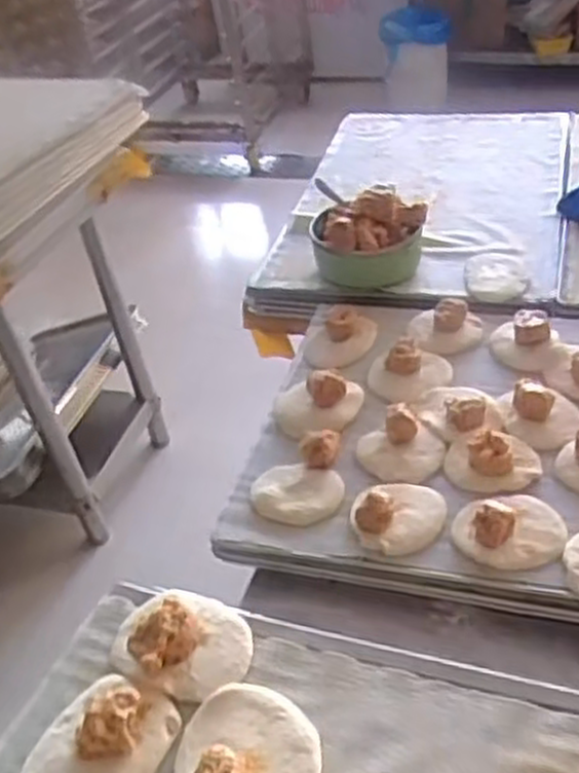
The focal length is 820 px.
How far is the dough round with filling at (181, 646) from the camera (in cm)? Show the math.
Opposite edges: (126, 617), (245, 674)
Physical span ~ 9.2 cm
Span in pixels = sqrt((245 - 126)**2 + (674 - 617)**2) = 132 px
Depth = focal length * physical span / span in pixels = 820 * 9.2 / 132 = 57.2 cm
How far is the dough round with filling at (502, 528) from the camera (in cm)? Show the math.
Opposite edges: (450, 532), (568, 532)
Physical span ~ 10.5 cm
Span in pixels = 568 - 450 = 118 px
Depth = focal length * physical span / span in pixels = 820 * 10.5 / 118 = 73.0 cm
